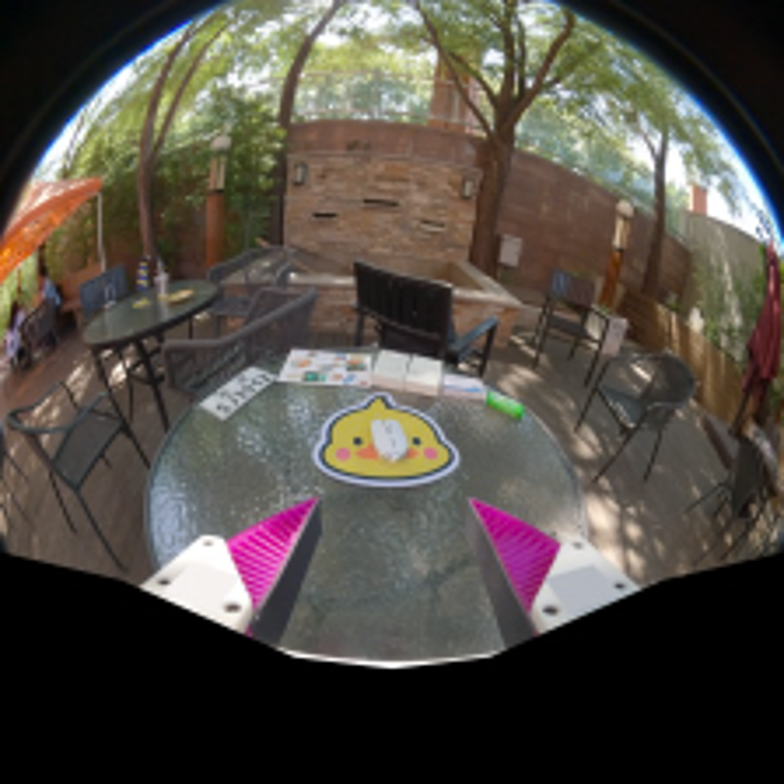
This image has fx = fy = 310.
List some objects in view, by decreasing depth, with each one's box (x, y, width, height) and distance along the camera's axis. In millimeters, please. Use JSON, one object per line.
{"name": "lamp post", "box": [206, 133, 25, 137], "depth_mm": 2615}
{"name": "lamp post", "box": [598, 200, 36, 108], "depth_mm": 2577}
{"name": "black metal chair", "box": [532, 270, 77, 115], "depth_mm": 2350}
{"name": "black metal chair", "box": [354, 262, 143, 116], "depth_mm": 1194}
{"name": "black metal chair", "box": [161, 290, 157, 112], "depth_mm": 918}
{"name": "open book", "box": [371, 350, 73, 46], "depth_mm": 690}
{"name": "white printed sign", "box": [200, 368, 76, 52], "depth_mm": 623}
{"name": "white computer mouse", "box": [371, 420, 39, 42], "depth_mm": 507}
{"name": "yellow chick mouse pad", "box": [312, 396, 146, 90], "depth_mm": 496}
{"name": "round glass table", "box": [147, 382, 437, 283], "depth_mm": 335}

